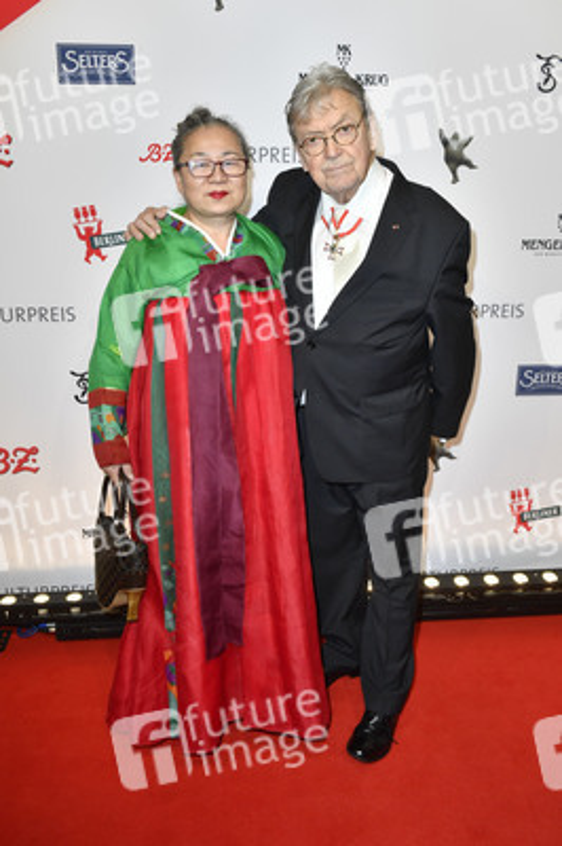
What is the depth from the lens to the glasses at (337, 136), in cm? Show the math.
Edges: (298, 151), (360, 130)
True size across the line of sight ≈ 14.5 cm
Size in pixels = √((360 − 298)² + (151 − 130)²) = 65 px
Focal length ≈ 750 px
Distance from the camera = focal length × true size ÷ size in pixels = 750 × 14.5 ÷ 65 = 167.3 cm
